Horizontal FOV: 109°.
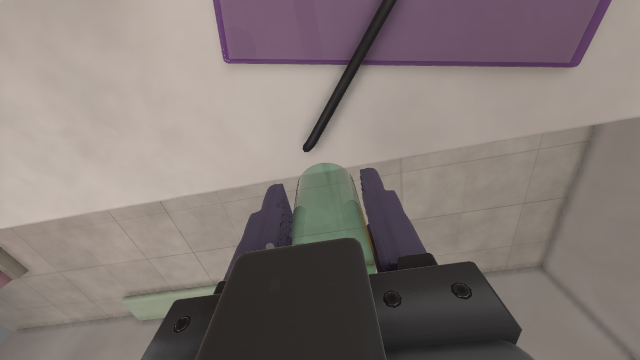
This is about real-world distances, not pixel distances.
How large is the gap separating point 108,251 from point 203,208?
0.708 meters

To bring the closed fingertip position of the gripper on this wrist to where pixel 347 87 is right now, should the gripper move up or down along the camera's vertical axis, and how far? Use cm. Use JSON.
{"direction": "up", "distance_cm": 9.0}

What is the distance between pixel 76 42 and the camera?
0.637ft

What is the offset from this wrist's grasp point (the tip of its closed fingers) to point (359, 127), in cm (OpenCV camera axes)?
(3.6, -6.1, 7.0)

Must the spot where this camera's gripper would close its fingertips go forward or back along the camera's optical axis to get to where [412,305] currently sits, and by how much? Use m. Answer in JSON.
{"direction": "back", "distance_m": 0.098}

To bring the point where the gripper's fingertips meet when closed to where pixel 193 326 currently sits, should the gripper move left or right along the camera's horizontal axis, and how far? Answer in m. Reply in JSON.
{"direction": "left", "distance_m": 0.039}

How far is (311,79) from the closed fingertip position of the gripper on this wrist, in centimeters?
11.1

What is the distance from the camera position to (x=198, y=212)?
1209mm

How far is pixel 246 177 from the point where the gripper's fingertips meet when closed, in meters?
0.131

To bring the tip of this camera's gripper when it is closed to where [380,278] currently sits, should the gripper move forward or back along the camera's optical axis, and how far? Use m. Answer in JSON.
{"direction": "back", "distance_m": 0.090}

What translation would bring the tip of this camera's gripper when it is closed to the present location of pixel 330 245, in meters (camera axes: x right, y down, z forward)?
(-0.001, 0.006, -0.105)

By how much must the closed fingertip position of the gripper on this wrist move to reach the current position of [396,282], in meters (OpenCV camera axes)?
(0.019, 0.020, -0.092)

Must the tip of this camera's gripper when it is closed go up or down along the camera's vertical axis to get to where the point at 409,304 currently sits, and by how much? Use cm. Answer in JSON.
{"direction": "down", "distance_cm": 2.3}

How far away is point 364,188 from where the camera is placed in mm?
135

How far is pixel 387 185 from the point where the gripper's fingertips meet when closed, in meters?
1.016

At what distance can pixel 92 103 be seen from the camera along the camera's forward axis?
0.717 ft

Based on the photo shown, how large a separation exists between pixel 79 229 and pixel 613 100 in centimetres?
194.2

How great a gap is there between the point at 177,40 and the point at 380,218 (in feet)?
0.711

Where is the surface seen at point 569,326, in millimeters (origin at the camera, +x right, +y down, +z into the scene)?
(1193, 700, 1108)

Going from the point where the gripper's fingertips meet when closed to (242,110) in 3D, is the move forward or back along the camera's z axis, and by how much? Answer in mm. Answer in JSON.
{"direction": "forward", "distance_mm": 63}
